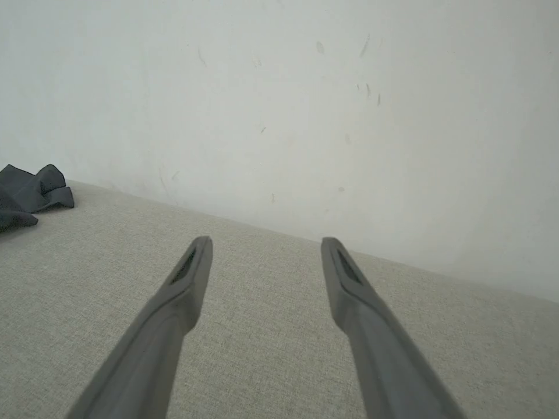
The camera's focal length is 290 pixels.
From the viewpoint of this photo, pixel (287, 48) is 43.0 centimeters away.
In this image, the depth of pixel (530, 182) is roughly 40.6 centimeters.
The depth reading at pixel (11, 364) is 20.9 centimeters.
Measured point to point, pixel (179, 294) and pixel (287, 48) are 44.0 centimeters apart.
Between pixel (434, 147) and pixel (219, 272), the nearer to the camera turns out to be pixel (219, 272).
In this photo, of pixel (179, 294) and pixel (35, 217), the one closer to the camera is pixel (179, 294).
